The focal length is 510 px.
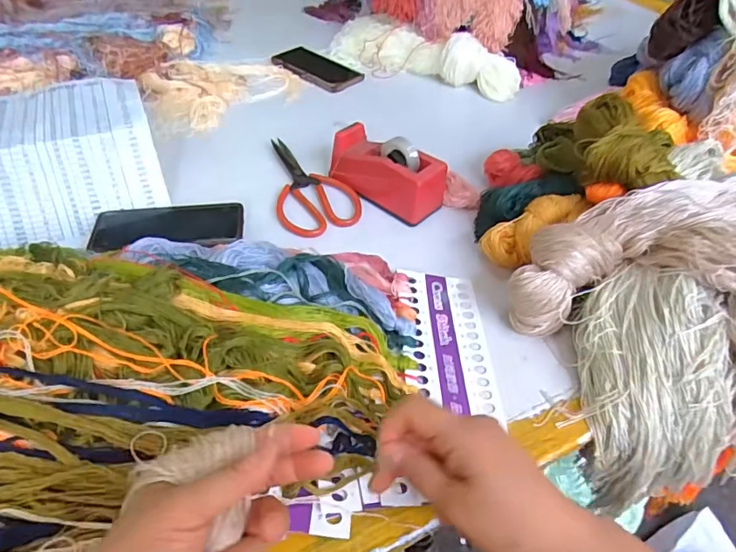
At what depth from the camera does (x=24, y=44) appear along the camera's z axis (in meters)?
0.827

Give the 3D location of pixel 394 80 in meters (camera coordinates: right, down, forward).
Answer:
(0.046, -0.342, 0.897)

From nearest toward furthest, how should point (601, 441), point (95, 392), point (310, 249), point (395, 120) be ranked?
1. point (95, 392)
2. point (601, 441)
3. point (310, 249)
4. point (395, 120)

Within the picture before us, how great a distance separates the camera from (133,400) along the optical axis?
40.6 cm

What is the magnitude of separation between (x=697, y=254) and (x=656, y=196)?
2.57 inches

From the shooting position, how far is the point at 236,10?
3.608 feet

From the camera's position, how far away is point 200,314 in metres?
0.461

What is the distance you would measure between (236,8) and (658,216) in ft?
3.306

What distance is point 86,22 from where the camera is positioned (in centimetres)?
92.5

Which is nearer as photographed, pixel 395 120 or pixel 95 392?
pixel 95 392

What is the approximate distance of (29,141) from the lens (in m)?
0.583

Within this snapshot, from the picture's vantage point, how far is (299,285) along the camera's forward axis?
1.650ft

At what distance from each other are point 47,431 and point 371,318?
27.9cm

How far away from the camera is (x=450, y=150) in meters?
0.781

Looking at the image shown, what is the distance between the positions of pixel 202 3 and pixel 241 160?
58.4 centimetres

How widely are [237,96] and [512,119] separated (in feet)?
1.448

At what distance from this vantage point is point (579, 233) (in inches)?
18.58

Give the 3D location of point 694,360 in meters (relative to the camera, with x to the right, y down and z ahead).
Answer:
(0.272, 0.070, 0.427)

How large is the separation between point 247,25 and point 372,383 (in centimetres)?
88.3

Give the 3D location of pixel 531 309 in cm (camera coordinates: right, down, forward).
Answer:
(15.4, 3.2, 48.2)

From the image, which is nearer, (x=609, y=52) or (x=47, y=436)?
(x=47, y=436)

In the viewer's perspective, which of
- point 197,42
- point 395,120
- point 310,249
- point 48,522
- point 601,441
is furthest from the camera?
point 197,42
